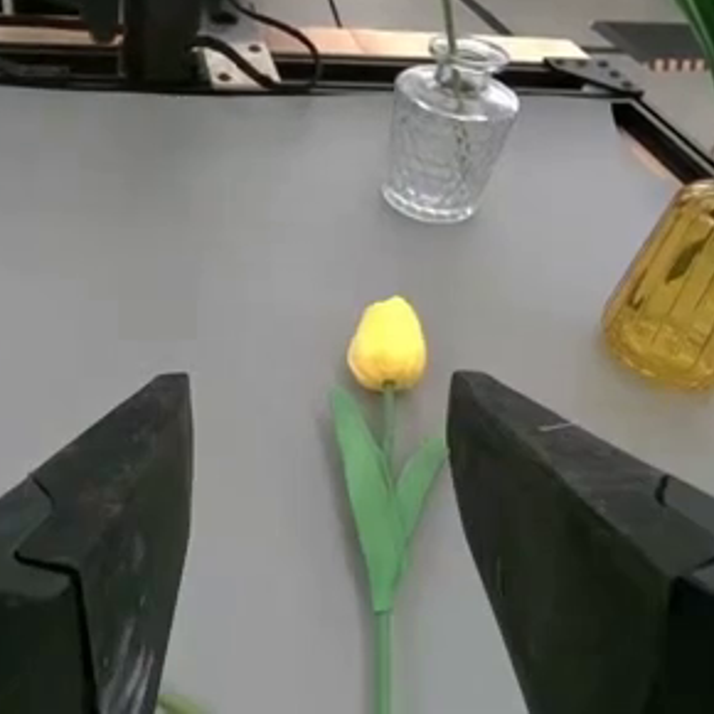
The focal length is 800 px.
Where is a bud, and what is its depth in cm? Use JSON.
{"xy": [387, 343], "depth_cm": 36.1}
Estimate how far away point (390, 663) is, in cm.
27.3
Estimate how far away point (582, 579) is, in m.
0.071
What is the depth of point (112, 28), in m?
0.347
